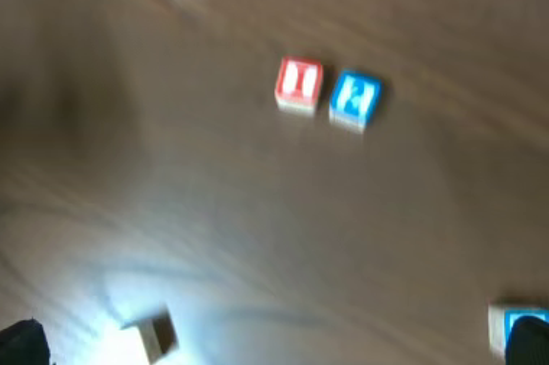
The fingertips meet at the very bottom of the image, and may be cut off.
(1) State the lateral offset of the red-and-white block near column 298, row 85 with respect to the gripper tips. Report lengths in centimetres.
Solution: 2 to the right
(2) Would the gripper still be short of the red-and-white block near column 298, row 85 after advancing 40 cm in the direction it points?
Solution: no
